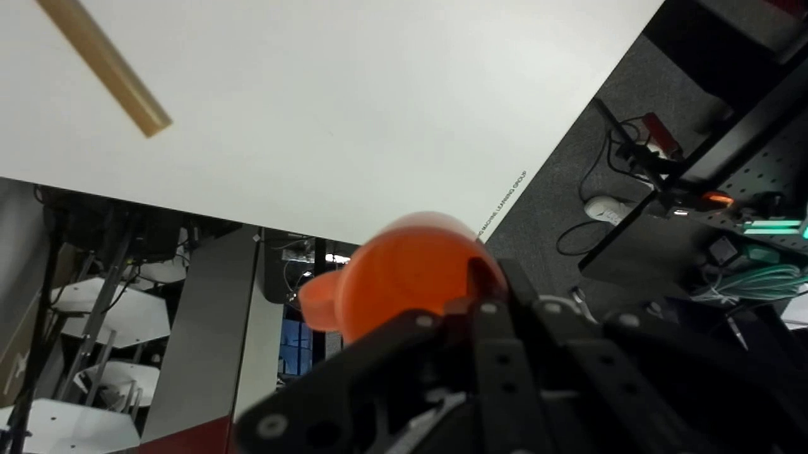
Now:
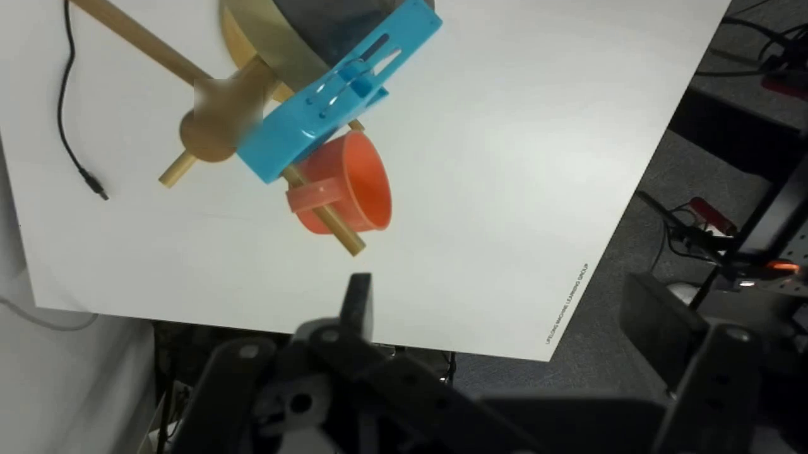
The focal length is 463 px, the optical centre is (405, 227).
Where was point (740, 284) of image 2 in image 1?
[674, 212]
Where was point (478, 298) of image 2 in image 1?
[404, 195]
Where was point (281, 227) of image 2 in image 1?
[166, 82]
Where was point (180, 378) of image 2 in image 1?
[71, 241]
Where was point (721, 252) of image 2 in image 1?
[662, 176]
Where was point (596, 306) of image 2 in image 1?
[523, 210]
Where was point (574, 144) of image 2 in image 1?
[539, 28]
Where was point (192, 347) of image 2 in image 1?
[83, 210]
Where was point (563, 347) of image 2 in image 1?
[487, 244]
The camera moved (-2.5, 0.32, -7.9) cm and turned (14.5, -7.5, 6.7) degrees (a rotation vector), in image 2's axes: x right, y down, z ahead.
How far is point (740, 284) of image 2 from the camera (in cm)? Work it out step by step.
Same point in image 1: (674, 212)
Lens distortion: small
Corrected for the turn = (674, 212) rotated by (-14.5, 7.5, -6.7) degrees = (771, 296)
Shift in x = 771 − 740 = 31 px
Pixels from centre = 771 − 405 = 366 px
Depth = (focal length × move right − pixels from centre × move ahead) ÷ shift = (463 × (-2.5) − 366 × (-7.9)) ÷ 31 = (-1157.5 − (-2891.4)) ÷ 31 = 1733.9 ÷ 31 = 55.9 cm
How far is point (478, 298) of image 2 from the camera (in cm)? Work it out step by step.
Same point in image 1: (404, 195)
Lens distortion: small
Corrected for the turn = (404, 195) rotated by (-14.5, 7.5, -6.7) degrees = (469, 310)
Shift in y = 310 − 298 = 12 px
Pixels from centre = 310 − 227 = 83 px
Depth = (focal length × move down − pixels from centre × move ahead) ÷ shift = (463 × 0.32 − 83 × (-7.9)) ÷ 12 = (148.16 − (-655.7)) ÷ 12 = 803.86 ÷ 12 = 67.0 cm
